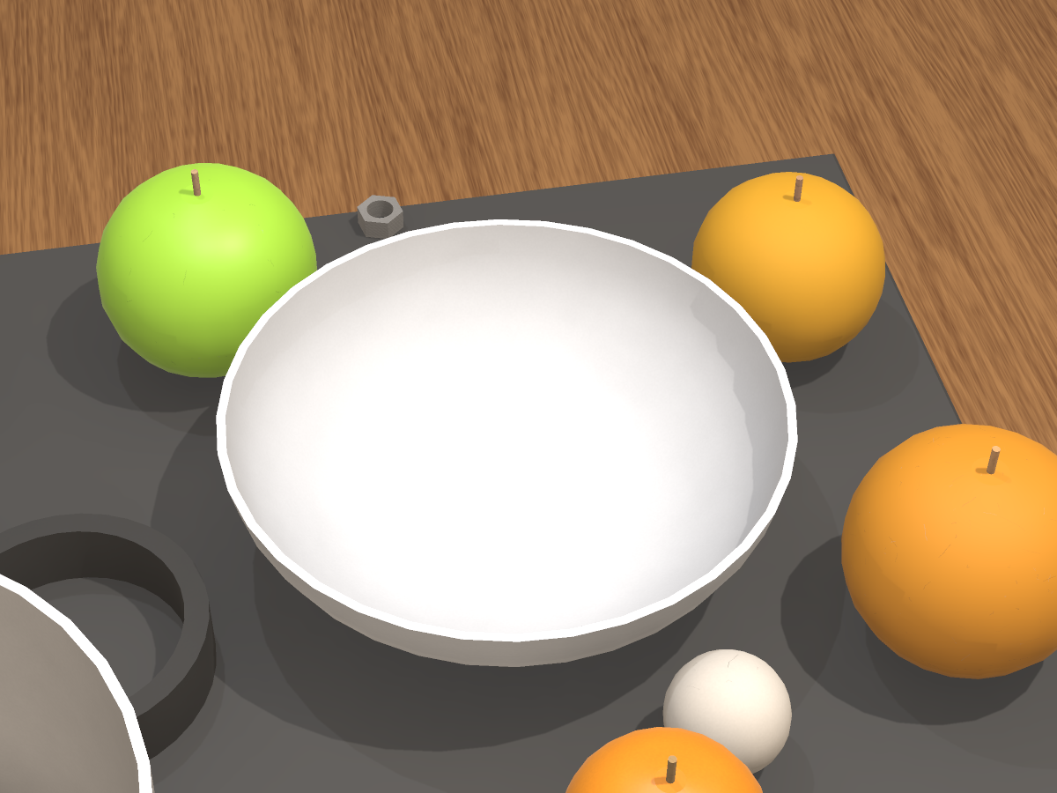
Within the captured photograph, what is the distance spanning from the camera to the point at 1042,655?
25.79 inches

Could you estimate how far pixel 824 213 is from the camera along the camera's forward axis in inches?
29.36

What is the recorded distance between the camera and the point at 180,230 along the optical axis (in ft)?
2.383

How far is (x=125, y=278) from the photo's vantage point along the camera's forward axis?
2.401 ft

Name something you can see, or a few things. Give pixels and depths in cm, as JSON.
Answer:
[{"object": "bowl", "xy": [506, 440], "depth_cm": 75.0}, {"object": "ball", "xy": [732, 705], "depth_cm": 62.9}]

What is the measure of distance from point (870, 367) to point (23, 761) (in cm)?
34.4

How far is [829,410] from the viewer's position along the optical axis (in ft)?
2.519

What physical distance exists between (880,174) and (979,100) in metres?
0.158

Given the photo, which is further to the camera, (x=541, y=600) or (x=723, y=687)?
(x=541, y=600)

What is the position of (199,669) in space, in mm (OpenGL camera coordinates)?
(-104, -86, -661)

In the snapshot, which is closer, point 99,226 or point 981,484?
point 981,484

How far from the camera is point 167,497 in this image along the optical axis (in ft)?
2.410

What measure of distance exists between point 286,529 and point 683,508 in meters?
0.136

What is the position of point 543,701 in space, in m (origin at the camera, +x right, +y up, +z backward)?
(0.005, -0.099, -0.675)

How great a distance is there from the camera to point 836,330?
752 mm

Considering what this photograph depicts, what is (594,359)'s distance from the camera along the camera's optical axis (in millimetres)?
760

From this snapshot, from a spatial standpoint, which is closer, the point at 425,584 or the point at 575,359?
the point at 425,584

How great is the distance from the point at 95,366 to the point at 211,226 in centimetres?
8.7
